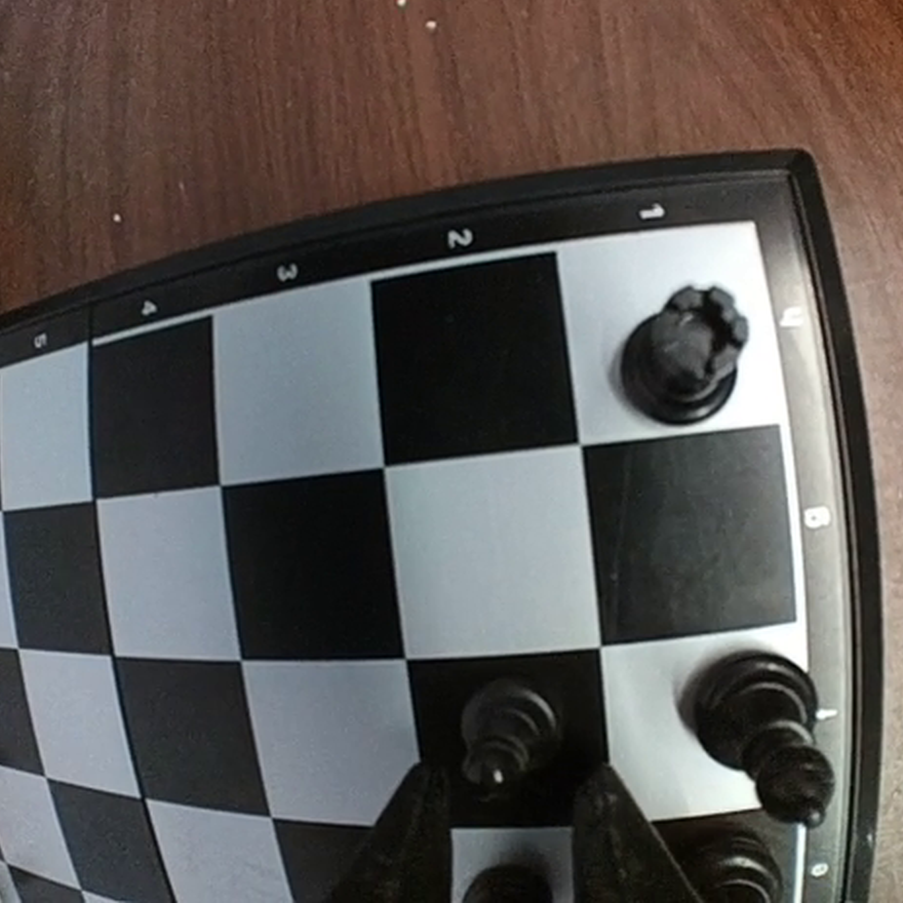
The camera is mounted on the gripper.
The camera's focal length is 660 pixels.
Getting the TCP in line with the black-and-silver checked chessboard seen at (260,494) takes 4 cm left and 4 cm up.
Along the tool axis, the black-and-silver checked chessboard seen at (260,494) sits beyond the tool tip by 3 cm.
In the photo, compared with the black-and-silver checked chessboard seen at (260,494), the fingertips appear lower.
